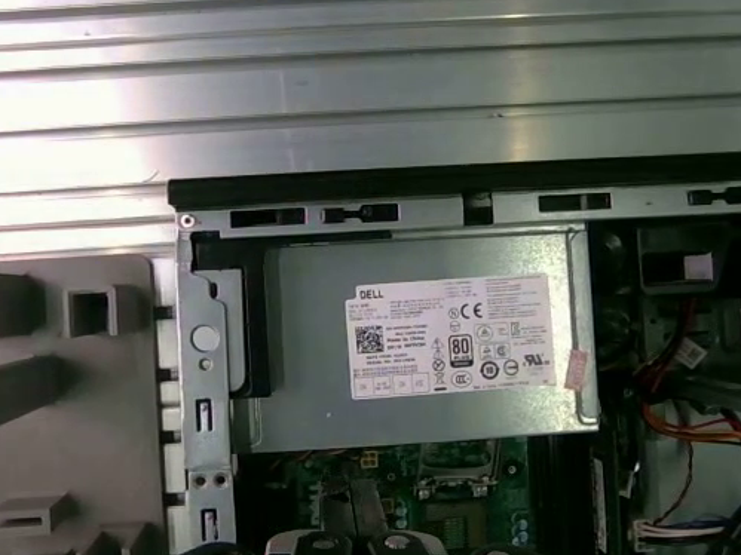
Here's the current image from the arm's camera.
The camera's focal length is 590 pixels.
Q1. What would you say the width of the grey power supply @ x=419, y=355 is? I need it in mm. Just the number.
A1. 78

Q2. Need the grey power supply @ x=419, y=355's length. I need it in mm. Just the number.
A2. 120

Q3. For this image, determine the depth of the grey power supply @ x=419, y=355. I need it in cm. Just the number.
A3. 22.0

